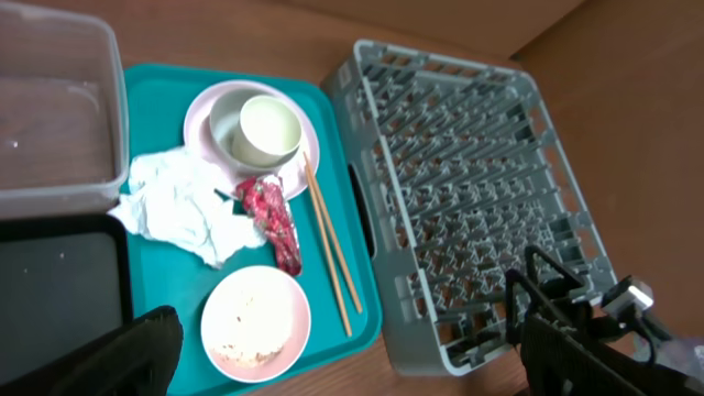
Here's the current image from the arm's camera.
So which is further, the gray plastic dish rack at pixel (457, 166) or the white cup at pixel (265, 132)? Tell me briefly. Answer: I think the gray plastic dish rack.
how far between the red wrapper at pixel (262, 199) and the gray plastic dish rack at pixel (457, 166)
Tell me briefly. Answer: 16.3 inches
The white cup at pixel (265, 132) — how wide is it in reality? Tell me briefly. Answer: Just about 4.5 inches.
